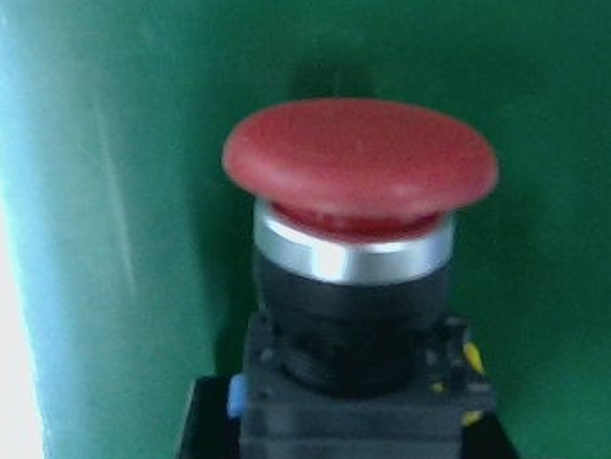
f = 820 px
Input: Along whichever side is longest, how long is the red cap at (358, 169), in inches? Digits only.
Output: 1.6
